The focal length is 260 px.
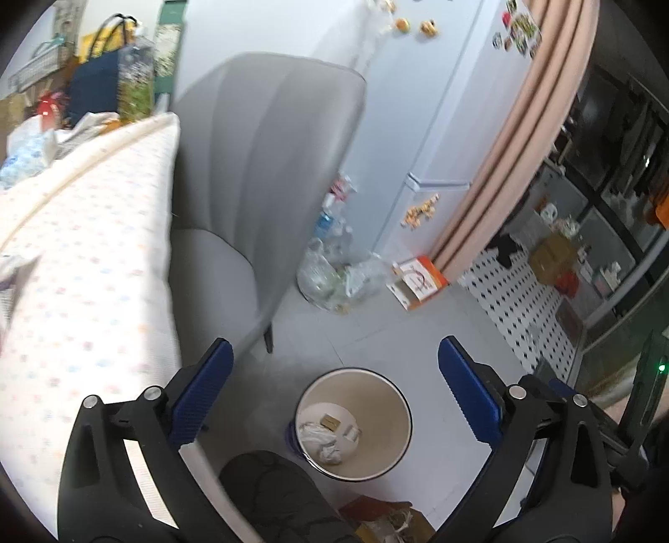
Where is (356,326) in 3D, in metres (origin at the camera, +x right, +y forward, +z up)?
(0.093, 1.080, -0.248)

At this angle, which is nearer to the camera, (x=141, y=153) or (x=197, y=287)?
(x=141, y=153)

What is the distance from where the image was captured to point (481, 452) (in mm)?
780

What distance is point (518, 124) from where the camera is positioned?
30.21 inches

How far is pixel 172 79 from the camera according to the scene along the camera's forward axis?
0.557m

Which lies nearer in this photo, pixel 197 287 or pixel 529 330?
pixel 197 287

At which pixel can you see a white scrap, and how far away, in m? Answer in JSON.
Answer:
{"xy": [350, 435], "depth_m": 0.602}

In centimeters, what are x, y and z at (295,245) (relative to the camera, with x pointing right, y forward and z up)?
(-6.1, 40.5, 3.6)

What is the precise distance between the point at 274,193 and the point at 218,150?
206 millimetres

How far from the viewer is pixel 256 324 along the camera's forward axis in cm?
49.4

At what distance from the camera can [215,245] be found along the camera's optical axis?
0.598 m

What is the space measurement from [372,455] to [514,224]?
238.9cm

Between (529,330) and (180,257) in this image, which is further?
(529,330)

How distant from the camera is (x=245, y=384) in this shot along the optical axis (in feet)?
2.612

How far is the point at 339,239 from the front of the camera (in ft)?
3.663

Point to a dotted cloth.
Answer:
(84,272)

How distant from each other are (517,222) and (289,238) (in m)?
2.491

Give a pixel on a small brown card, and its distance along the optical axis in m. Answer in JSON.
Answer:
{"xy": [330, 421], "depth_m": 0.618}

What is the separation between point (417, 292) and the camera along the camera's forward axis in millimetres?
1144

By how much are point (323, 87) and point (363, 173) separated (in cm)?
67.9

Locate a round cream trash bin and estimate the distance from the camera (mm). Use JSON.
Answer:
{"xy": [395, 412], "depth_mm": 497}
